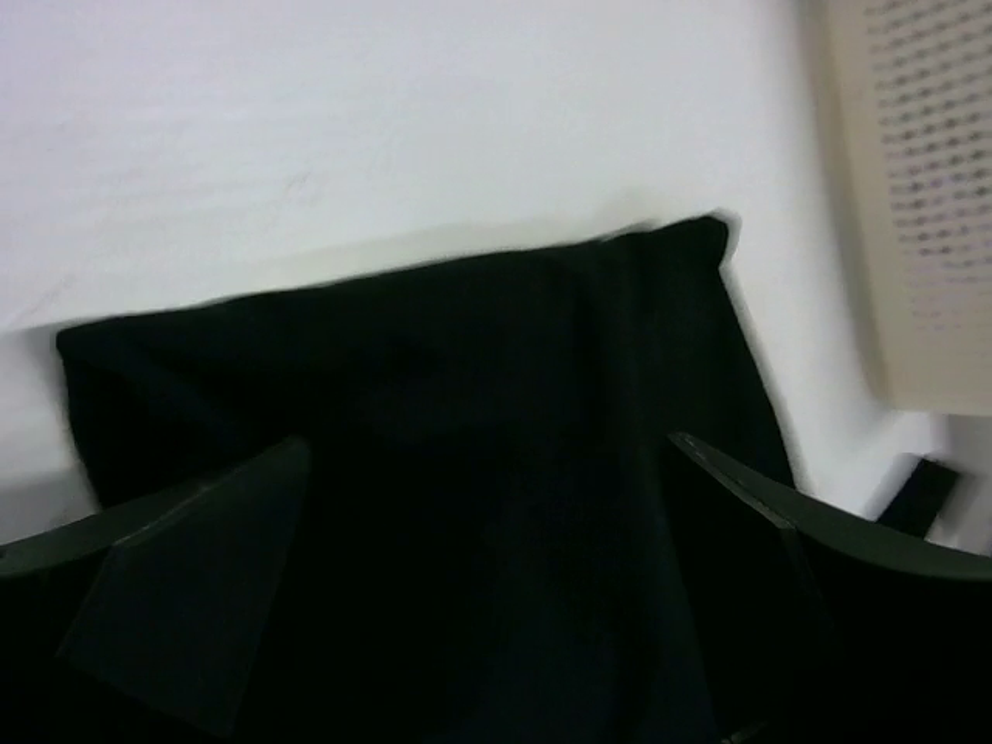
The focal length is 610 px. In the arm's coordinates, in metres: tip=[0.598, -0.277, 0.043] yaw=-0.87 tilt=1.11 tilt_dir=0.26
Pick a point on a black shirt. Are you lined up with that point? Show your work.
Black shirt: at (420, 403)
Spot straight below the gripper: (425, 444)
Error right in the picture ~ -0.001 m
Error up in the picture ~ 0.011 m
Picture right, in the arm's axes = (cos(yaw), sin(yaw)) = (cos(-0.87), sin(-0.87)) = (0.645, -0.764)
Picture up, in the arm's axes = (-sin(yaw), cos(yaw)) = (0.764, 0.645)
Move = error right * picture right + error up * picture up = -0.001 * (0.645, -0.764) + 0.011 * (0.764, 0.645) = (0.008, 0.008) m
Target = tip + move = (0.598, -0.277) + (0.008, 0.008) = (0.606, -0.269) m
Length of the move = sqrt(0.008**2 + 0.008**2) = 0.011 m
Lined up (within 0.02 m)? 0.011 < 0.02, so yes
